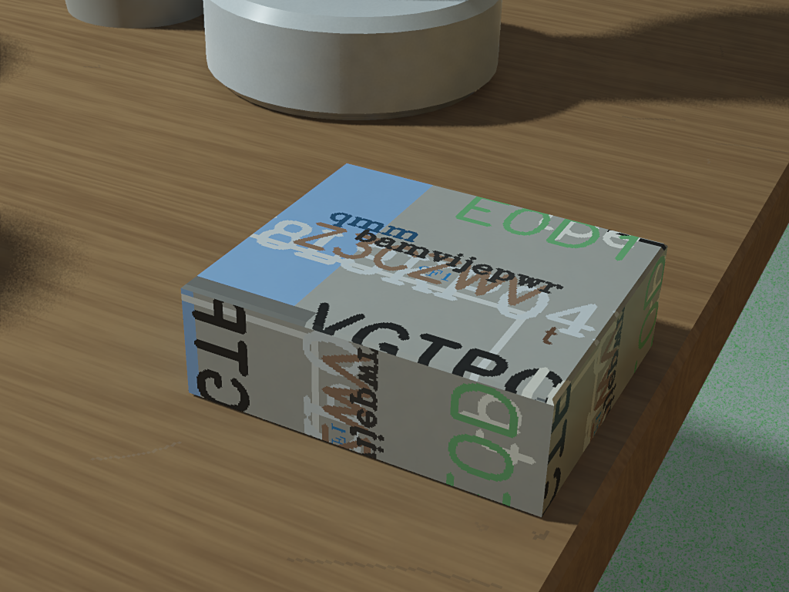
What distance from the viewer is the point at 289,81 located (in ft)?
1.325

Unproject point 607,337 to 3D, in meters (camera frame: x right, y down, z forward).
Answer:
(0.044, 0.008, 0.256)

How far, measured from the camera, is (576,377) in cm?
24.2

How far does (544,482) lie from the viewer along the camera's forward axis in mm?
242

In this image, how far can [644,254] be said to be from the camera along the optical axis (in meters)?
0.280

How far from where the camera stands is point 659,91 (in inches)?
17.30

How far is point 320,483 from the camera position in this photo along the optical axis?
254 mm

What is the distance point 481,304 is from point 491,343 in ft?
0.047

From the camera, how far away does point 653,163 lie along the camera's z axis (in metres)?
0.389

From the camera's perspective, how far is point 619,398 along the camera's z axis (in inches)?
11.11

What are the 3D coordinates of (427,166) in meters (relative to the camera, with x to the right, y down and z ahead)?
(0.010, -0.039, 0.383)

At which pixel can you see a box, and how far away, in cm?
[428, 330], 25.1 cm

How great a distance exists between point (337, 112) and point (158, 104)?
0.062 m

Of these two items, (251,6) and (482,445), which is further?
(251,6)

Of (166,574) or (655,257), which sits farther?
(655,257)

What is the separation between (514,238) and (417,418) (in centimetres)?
5.6

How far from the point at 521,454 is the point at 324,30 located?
0.639ft

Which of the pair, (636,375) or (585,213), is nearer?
(636,375)
